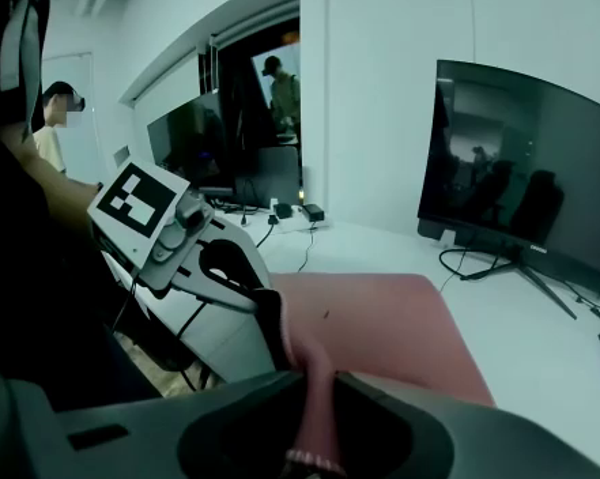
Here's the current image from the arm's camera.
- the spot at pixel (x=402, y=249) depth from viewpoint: 53.5 centimeters
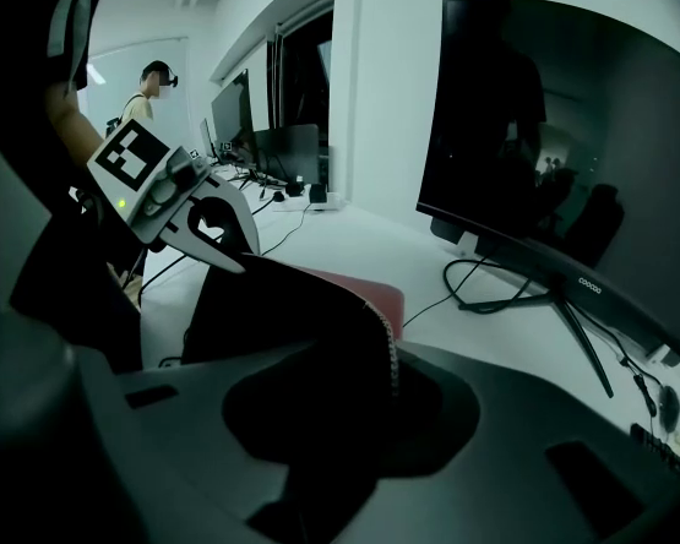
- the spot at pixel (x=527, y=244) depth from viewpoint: 18.8 centimeters
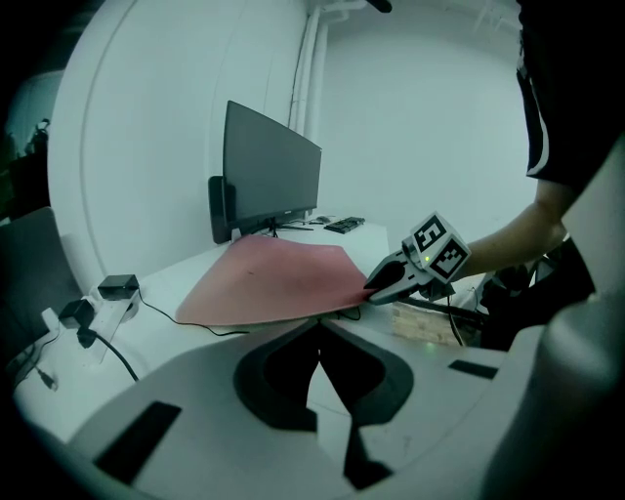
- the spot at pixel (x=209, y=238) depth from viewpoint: 51.2 centimeters
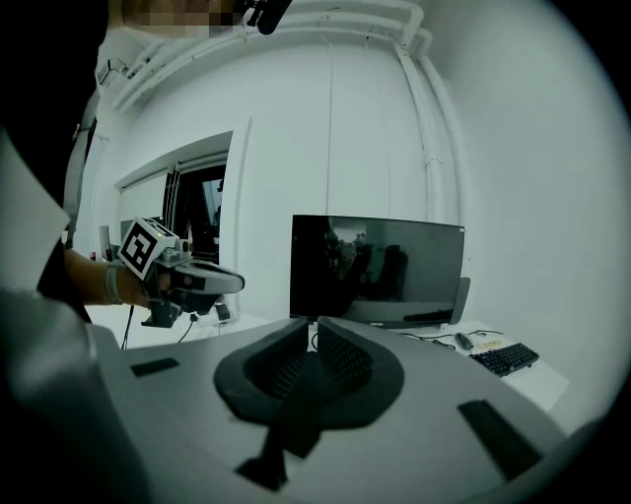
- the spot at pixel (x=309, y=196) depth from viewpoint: 69.2 centimeters
